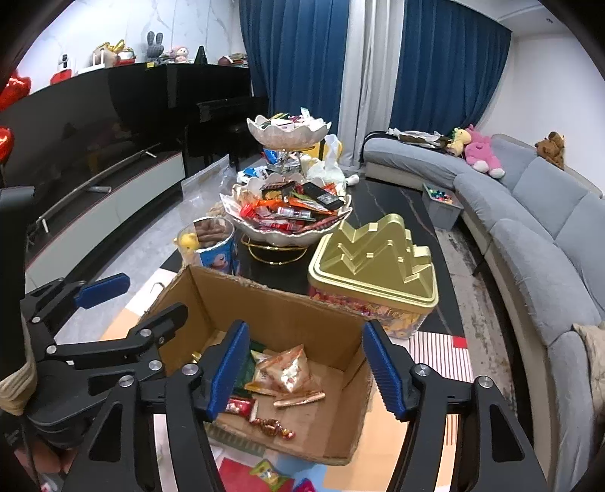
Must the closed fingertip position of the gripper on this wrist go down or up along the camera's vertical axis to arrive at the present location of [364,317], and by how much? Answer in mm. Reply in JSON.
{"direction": "down", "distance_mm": 22}

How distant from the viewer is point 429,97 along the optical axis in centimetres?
173.9

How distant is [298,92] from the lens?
6.488 ft

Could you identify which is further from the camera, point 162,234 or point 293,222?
point 162,234

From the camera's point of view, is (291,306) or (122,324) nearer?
(291,306)

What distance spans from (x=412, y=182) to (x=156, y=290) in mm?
1779

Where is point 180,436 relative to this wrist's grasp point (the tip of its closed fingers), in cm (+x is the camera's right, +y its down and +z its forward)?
(-3.8, 1.4, -8.3)

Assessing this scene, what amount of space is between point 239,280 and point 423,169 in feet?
5.677

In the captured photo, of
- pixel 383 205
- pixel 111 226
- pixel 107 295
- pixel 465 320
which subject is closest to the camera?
pixel 107 295

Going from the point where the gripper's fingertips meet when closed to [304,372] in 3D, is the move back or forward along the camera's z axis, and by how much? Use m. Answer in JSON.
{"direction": "forward", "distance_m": 0.143}

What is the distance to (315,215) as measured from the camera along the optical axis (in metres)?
0.450

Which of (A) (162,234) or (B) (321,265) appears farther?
(A) (162,234)

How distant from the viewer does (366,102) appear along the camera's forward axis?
6.287 feet

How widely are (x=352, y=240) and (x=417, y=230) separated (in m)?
0.434

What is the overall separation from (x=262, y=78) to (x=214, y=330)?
2.715 meters

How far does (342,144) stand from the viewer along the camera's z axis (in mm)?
2245

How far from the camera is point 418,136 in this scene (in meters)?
1.648

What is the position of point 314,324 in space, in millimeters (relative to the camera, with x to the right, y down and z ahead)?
(10, 73, 261)

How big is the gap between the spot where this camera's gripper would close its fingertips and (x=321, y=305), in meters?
0.112

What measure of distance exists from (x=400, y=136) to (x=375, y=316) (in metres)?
1.837

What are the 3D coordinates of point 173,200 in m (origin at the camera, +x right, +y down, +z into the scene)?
(-1.045, -0.479, 1.585)

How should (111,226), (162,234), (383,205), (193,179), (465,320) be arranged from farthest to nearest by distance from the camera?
(162,234) → (111,226) → (465,320) → (383,205) → (193,179)

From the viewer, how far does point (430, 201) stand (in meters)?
1.397

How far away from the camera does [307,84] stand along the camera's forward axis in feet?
6.293

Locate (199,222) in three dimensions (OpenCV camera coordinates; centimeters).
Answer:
(-18.7, -6.7, 37.4)

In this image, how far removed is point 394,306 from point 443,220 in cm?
143.3

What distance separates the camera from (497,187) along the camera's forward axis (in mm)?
1258
